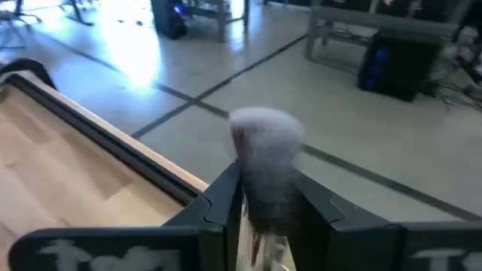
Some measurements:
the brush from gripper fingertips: 2.4 cm
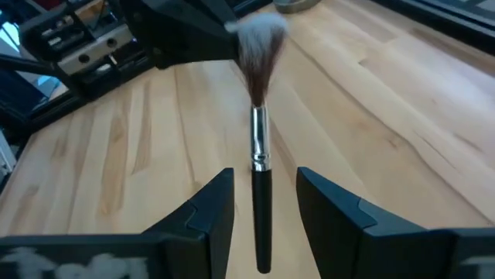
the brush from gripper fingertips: 6.7 cm
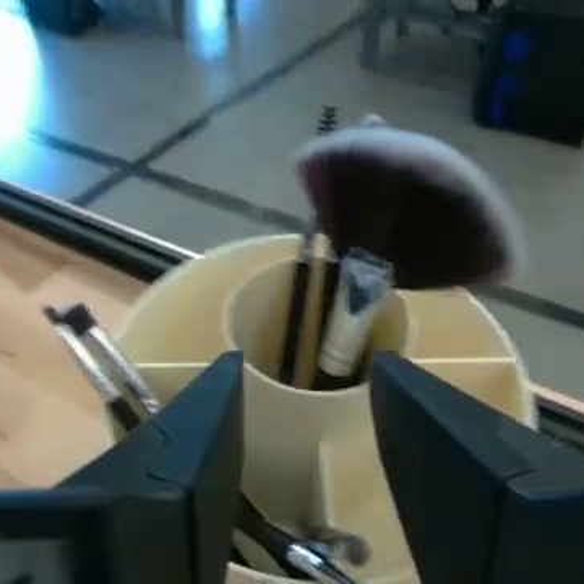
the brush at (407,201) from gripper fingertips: 6.6 cm
